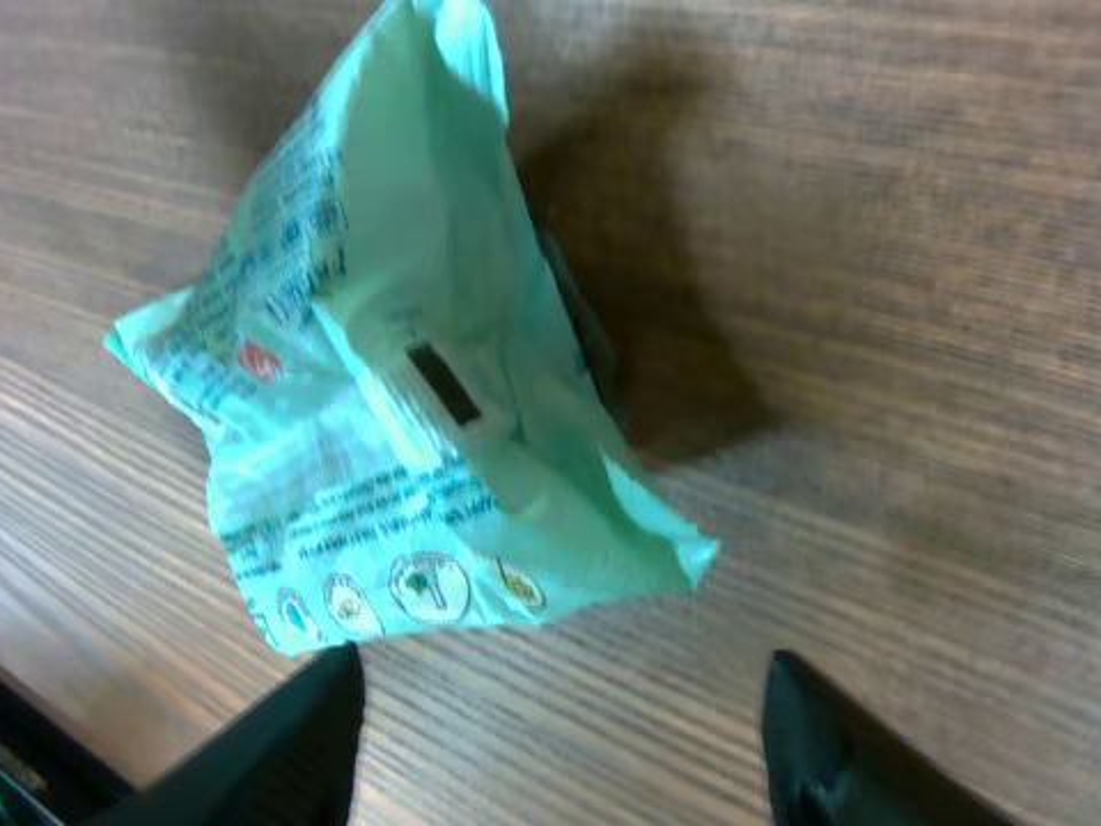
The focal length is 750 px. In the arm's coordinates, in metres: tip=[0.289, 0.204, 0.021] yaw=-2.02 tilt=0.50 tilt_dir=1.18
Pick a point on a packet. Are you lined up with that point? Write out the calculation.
Packet: at (386, 391)
Where the gripper would land: (660, 546)
Error right in the image ≈ -0.020 m
Error up in the image ≈ 0.038 m
Image right, in the arm's axes = (cos(yaw), sin(yaw)) = (cos(-2.02), sin(-2.02)) = (-0.434, -0.901)
Image up, in the arm's axes = (-sin(yaw), cos(yaw)) = (0.901, -0.434)
Move = error right * image right + error up * image up = -0.020 * (-0.434, -0.901) + 0.038 * (0.901, -0.434) = (0.043, 0.002) m
Target = tip + move = (0.289, 0.204) + (0.043, 0.002) = (0.332, 0.206) m
Distance to move = sqrt(0.043^2 + 0.002^2) = 0.043 m
Lined up (within 0.02 m)? 0.043 >= 0.02, so no
